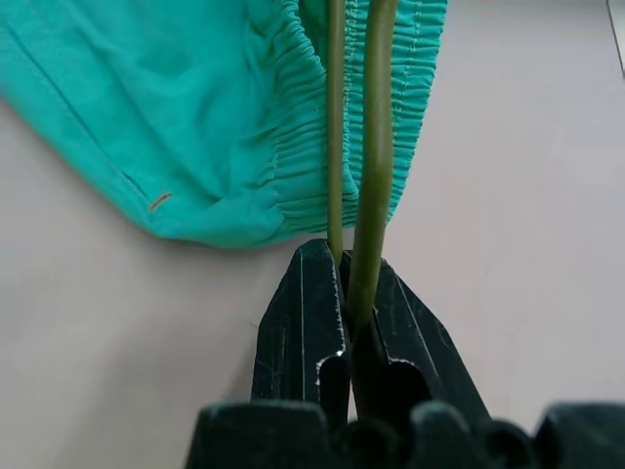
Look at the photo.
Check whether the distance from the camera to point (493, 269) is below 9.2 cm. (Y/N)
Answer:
N
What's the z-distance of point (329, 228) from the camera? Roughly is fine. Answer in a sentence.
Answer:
The distance from the camera to point (329, 228) comes out to 9 cm.
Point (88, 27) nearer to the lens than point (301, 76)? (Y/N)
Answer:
N
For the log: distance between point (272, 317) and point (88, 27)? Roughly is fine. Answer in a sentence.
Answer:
A string stretched from point (272, 317) to point (88, 27) would measure 13 cm.
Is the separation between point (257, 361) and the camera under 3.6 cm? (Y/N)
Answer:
N
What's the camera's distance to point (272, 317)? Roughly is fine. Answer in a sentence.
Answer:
From the lens, point (272, 317) is about 7 cm away.
